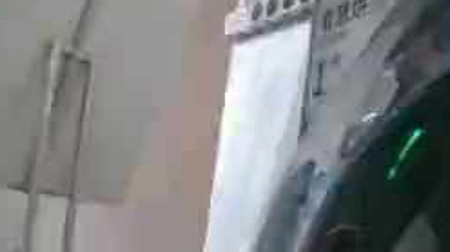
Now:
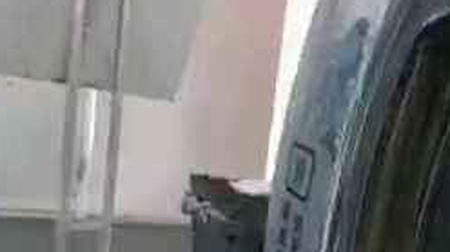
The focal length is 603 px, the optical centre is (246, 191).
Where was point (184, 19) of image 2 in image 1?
[134, 136]
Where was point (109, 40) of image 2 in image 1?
[68, 155]
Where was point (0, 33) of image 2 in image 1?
out of view
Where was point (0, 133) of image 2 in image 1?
out of view
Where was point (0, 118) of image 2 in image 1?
out of view
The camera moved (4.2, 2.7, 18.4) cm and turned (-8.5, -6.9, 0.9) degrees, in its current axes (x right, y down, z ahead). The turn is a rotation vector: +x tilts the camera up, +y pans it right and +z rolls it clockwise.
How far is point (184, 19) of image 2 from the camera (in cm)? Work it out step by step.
Same point in image 1: (134, 136)
Lens distortion: small
With the camera's turn undone = (134, 136) rotated by (8.5, 6.9, -0.9) degrees = (205, 47)
Parallax in y = 47 - 19 = 28 px
Pixels from centre = 47 - 191 = -144 px
Depth = (focal length * move down - pixels from centre * move ahead) / parallax = (603 * 2.7 - (-144) * 18.4) / 28 = (1628.1 - (-2649.6)) / 28 = 4277.7 / 28 = 152.8 cm
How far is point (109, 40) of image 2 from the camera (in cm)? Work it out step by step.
Same point in image 1: (68, 155)
Lens distortion: small
With the camera's turn undone = (68, 155) rotated by (8.5, 6.9, -0.9) degrees = (141, 68)
Parallax in x = 141 - 109 = 32 px
Pixels from centre = 141 - 246 = -105 px
Depth = (focal length * move right - pixels from centre * move ahead) / parallax = (603 * 4.2 - (-105) * 18.4) / 32 = (2532.6 - (-1932)) / 32 = 4464.6 / 32 = 139.5 cm
